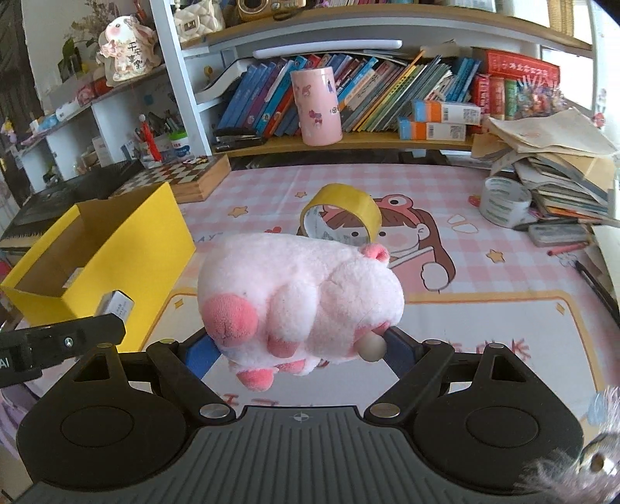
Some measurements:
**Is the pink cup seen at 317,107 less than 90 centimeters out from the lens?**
yes

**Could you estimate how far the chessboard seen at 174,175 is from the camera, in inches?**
Roughly 22.6 inches.

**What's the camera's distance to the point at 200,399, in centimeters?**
The point at 200,399 sits about 6.0 centimeters away.

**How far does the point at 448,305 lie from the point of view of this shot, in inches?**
I'd say 10.5 inches.

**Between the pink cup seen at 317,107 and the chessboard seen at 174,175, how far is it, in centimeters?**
Just about 33.2 centimeters.

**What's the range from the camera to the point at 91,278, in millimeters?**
Maybe 227 millimeters.

